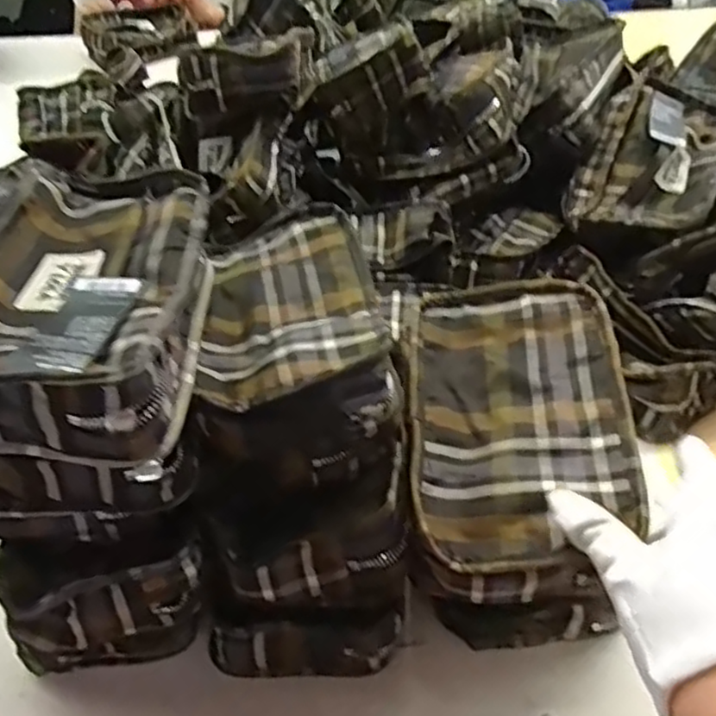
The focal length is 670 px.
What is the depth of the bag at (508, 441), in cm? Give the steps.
Opposite edges: (513, 280), (536, 645)
Actual size ≈ 23.9 cm
Size in pixels = √((536 − 513)² + (645 − 280)²) = 366 px
Depth = focal length × actual size / size in pixels = 670 × 23.9 / 366 = 43.8 cm
